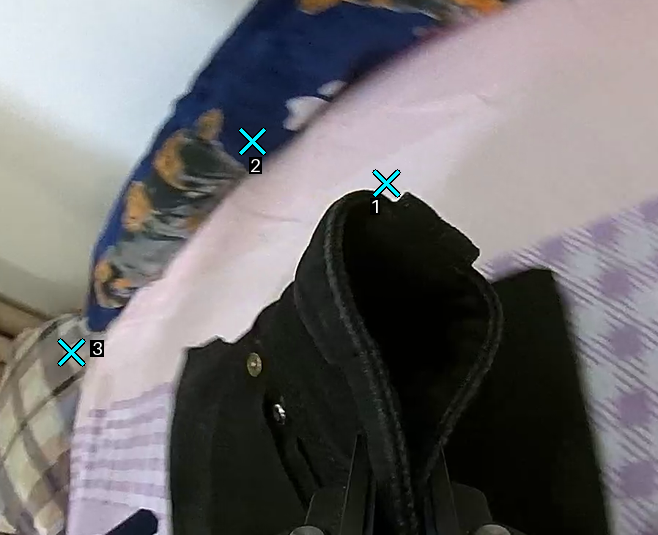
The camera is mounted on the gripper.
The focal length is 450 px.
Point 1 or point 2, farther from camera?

Point 2

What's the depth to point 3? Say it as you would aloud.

Eighty centimetres

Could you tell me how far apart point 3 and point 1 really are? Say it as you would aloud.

Seventy-eight centimetres

